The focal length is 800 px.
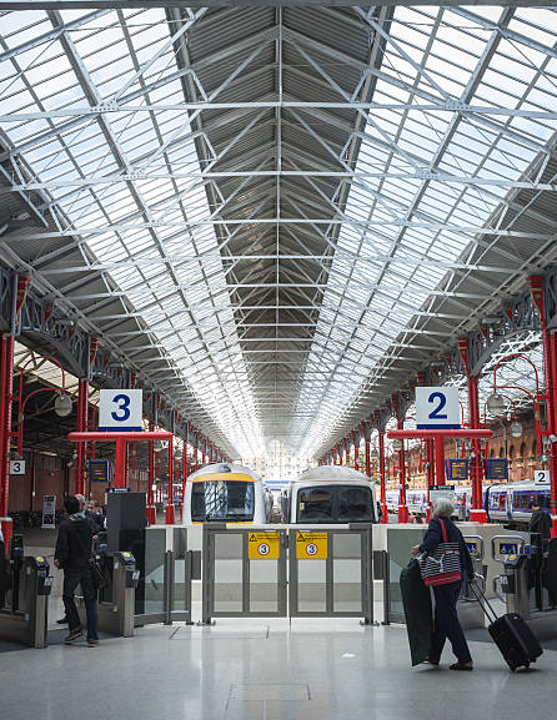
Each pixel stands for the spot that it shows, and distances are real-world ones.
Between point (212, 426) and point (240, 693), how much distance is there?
237ft

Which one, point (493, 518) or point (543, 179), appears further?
point (493, 518)

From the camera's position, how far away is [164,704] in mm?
7358

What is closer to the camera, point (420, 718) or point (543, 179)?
point (420, 718)

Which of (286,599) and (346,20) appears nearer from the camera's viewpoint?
(286,599)

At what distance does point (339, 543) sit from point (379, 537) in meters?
0.67

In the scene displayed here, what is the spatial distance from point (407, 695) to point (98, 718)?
289 cm

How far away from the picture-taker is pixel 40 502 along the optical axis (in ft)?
199

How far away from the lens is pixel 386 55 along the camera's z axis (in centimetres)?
1791

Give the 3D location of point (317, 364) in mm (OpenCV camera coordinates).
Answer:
(2564, 325, 52051)

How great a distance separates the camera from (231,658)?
9442 millimetres

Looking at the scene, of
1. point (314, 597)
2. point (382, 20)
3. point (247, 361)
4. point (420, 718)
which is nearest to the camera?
point (420, 718)

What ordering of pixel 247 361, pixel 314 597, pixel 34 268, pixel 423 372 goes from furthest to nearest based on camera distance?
pixel 247 361, pixel 423 372, pixel 34 268, pixel 314 597

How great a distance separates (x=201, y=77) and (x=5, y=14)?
19.5ft

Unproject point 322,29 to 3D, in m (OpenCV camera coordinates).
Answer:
(0.98, -7.30, 17.54)

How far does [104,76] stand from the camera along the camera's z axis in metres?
17.0

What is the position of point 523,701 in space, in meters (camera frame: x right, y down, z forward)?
(2.26, 3.15, 7.39)

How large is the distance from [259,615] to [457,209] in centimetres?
1595

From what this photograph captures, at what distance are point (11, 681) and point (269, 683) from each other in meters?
2.67

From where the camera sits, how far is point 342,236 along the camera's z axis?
30287 millimetres

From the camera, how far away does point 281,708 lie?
23.7 feet

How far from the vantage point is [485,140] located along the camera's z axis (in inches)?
774

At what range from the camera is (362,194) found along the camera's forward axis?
25.7 m
